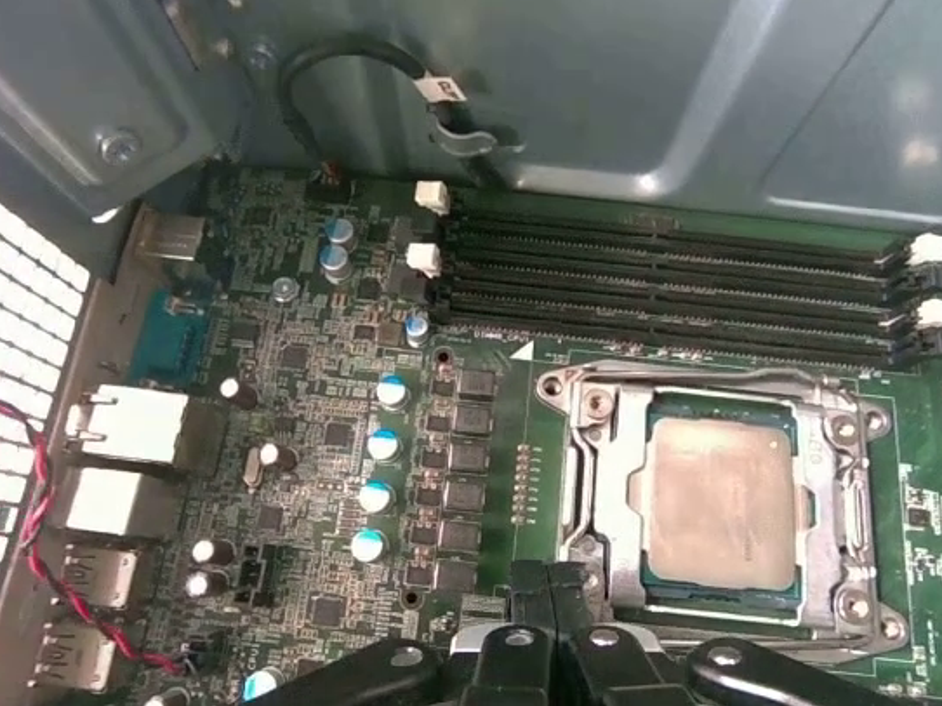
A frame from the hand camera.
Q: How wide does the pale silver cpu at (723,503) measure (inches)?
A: 1.7in
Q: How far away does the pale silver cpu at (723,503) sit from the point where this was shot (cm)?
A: 18.2cm
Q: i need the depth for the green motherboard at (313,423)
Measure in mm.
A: 194mm
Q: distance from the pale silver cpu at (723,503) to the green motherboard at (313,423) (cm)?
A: 11.4cm
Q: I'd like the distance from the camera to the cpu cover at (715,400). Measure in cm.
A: 19.7cm
